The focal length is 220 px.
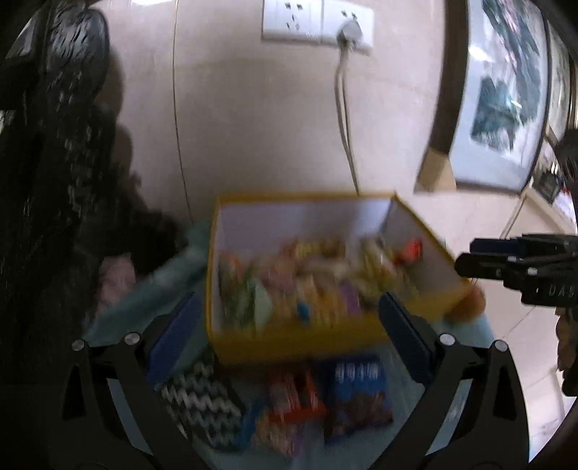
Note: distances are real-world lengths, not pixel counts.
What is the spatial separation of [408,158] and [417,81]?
6.46 inches

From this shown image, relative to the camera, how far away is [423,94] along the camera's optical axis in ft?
1.01

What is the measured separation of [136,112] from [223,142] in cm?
16.0

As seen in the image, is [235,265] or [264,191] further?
[264,191]

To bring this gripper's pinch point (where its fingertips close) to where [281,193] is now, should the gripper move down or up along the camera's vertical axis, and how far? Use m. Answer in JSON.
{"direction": "up", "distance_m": 0.093}

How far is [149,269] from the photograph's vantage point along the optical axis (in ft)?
1.11

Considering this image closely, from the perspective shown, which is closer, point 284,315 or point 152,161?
point 284,315

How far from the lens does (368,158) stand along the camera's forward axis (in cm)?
38.1

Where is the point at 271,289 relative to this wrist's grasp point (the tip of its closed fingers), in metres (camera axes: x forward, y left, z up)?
(0.131, 0.020, -0.037)

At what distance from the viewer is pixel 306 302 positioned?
25.3 cm

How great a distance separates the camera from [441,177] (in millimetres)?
369

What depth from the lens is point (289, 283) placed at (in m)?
0.27

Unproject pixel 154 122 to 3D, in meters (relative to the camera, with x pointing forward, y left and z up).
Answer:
(0.273, 0.210, 0.168)

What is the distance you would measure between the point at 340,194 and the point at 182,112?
0.29m

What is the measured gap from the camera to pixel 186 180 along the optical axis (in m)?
0.35

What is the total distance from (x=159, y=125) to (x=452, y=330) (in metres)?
0.59

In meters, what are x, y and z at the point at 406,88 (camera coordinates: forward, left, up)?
(0.299, -0.213, 0.256)

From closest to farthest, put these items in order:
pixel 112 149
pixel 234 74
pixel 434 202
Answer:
pixel 112 149, pixel 234 74, pixel 434 202

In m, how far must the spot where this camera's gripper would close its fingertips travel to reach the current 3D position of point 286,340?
0.08

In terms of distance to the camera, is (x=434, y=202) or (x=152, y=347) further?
(x=434, y=202)

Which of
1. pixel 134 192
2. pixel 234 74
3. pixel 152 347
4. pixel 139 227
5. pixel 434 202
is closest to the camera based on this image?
pixel 152 347

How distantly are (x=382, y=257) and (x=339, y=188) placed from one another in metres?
0.16

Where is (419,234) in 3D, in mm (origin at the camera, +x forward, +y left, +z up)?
(327, -220, -7)

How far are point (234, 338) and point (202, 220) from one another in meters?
0.28

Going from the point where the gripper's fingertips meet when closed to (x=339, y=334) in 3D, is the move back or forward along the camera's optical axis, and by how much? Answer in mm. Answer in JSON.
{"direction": "forward", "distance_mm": 60}

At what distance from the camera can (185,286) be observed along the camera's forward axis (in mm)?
321

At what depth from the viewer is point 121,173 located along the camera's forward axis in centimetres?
24.0
